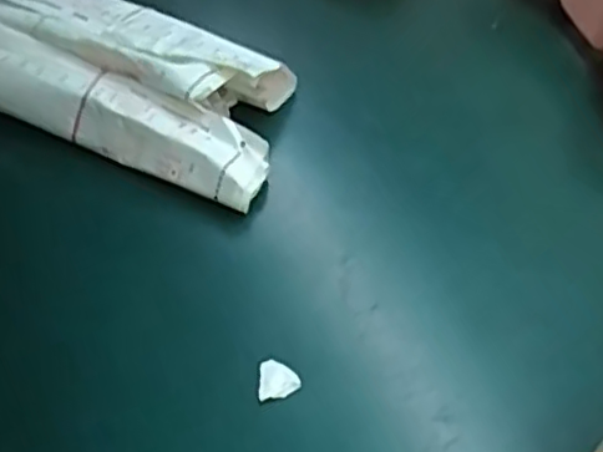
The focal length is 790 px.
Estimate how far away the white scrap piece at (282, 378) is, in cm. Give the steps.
Edges: (258, 380), (301, 380)
Real size ≈ 2.7 cm
Size in pixels = 301 - 258 = 43 px
Depth = focal length × real size / size in pixels = 790 × 2.7 / 43 = 49.6 cm
